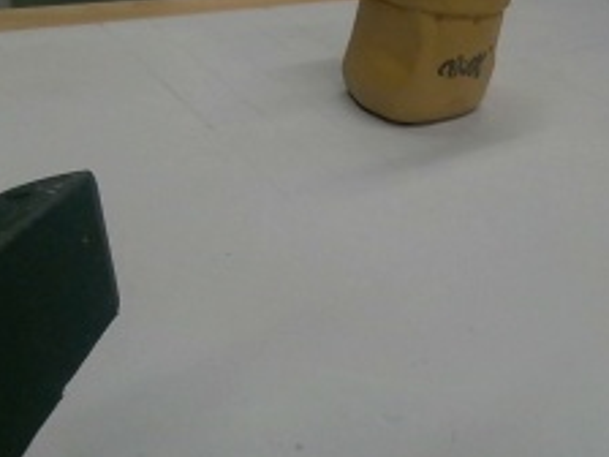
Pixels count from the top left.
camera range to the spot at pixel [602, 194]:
11 in
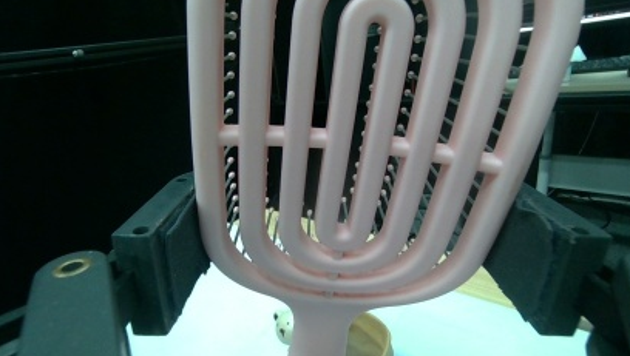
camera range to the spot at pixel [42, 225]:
35 in
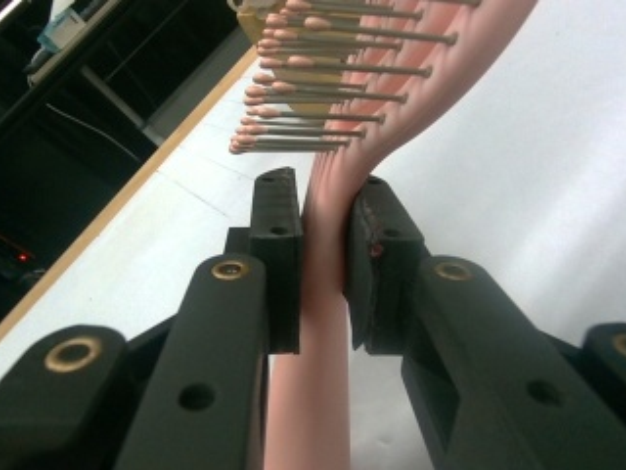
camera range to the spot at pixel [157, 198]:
14 in
